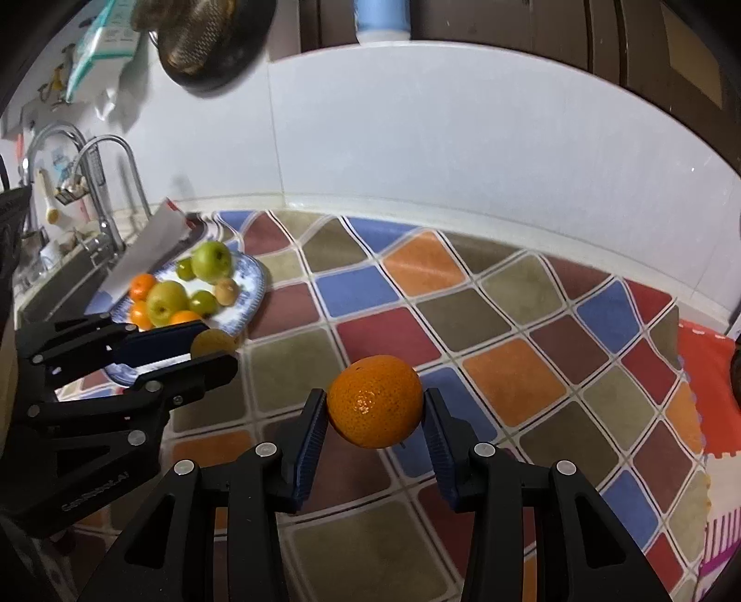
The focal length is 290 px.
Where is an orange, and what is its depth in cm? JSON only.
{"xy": [375, 401], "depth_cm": 9.9}
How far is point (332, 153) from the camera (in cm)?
28.7
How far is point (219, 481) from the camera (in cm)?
6.4
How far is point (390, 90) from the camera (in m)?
0.22
